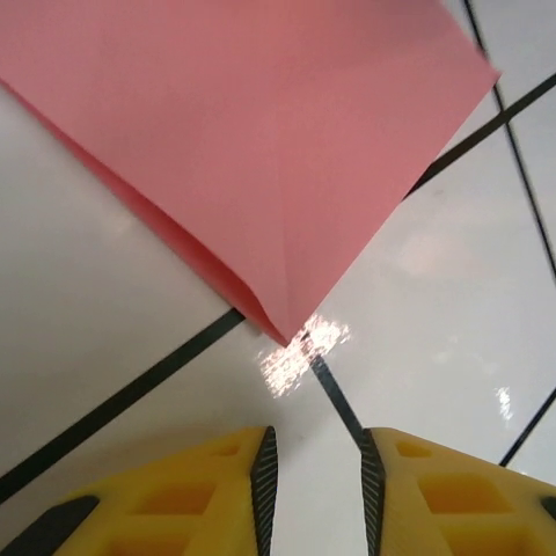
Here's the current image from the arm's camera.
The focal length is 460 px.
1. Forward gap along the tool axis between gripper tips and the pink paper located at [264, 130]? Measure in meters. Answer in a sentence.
The forward distance from the fingertips along the tool axis to the pink paper located at [264, 130] is 0.039 m.
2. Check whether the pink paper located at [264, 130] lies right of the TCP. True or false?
false
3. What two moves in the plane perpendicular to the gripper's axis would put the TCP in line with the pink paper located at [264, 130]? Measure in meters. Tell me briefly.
Shift 0.013 m to the left and 0.057 m up.
